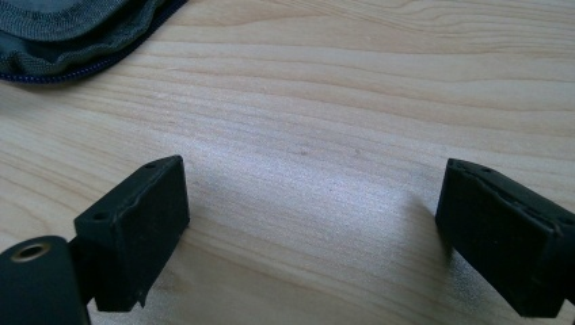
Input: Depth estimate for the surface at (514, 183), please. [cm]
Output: 7.2 centimetres
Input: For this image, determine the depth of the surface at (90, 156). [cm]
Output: 11.0 centimetres
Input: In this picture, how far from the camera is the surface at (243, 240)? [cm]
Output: 9.6 centimetres
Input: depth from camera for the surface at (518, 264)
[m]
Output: 0.062 metres
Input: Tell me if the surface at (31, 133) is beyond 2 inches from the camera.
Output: Yes
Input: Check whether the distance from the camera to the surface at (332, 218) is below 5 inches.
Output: Yes
